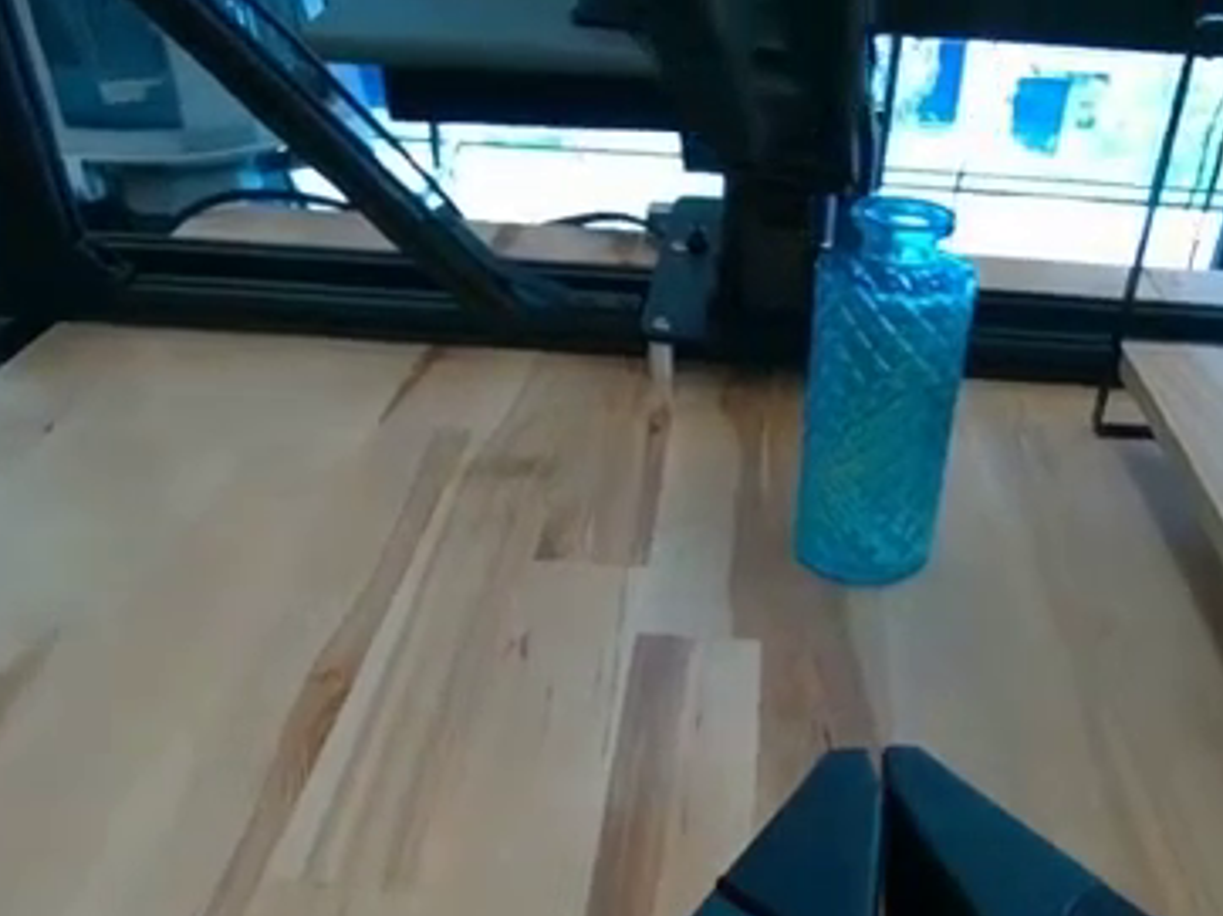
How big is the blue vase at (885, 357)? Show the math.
Actual size ≈ 13.7 cm
Edges: (853, 584), (907, 202)
Apparent size = sqrt((907 - 853)^2 + (584 - 202)^2) = 386 px
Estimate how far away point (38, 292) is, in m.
0.538
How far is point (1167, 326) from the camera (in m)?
0.605
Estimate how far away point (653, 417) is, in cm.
51.3
